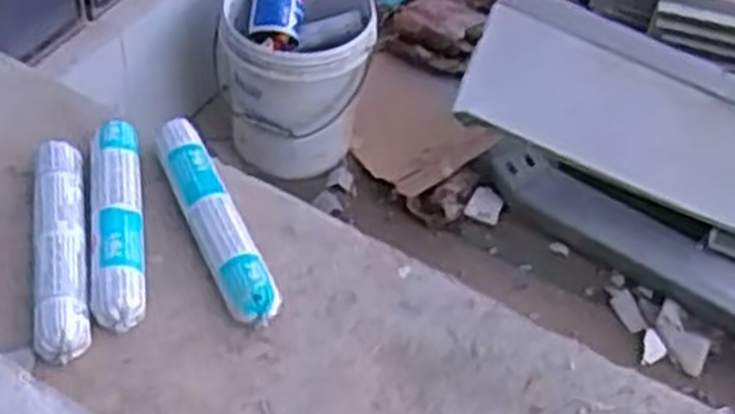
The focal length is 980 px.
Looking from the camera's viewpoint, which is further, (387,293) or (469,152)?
(469,152)

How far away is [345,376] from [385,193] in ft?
4.077

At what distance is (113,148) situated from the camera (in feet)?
3.494

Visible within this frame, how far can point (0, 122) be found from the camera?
1.133 m

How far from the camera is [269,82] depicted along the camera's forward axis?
1.983 m

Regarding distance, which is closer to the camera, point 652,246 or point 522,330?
point 522,330

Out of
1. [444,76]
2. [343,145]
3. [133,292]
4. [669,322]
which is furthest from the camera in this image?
[444,76]

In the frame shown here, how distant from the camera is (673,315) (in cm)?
190.8

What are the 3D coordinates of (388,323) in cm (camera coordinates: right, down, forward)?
(2.0, 11.5, 96.6)

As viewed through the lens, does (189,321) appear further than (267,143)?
No

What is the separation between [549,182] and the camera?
2013mm

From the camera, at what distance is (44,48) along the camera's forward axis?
72.47 inches

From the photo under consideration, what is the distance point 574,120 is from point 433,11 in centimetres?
64.8

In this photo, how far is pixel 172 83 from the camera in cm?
222.3

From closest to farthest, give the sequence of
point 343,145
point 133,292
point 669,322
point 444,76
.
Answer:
1. point 133,292
2. point 669,322
3. point 343,145
4. point 444,76

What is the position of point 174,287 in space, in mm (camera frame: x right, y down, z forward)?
(-197, 82, 983)

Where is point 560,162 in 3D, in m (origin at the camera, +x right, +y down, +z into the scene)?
(0.376, -0.087, 1.969)

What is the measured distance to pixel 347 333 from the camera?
95.3 cm

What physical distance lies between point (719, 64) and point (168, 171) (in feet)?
3.935

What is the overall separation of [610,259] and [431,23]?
2.459 ft

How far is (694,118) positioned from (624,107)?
124 mm

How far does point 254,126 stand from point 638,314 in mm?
853

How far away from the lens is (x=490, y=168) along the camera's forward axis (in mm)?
2126
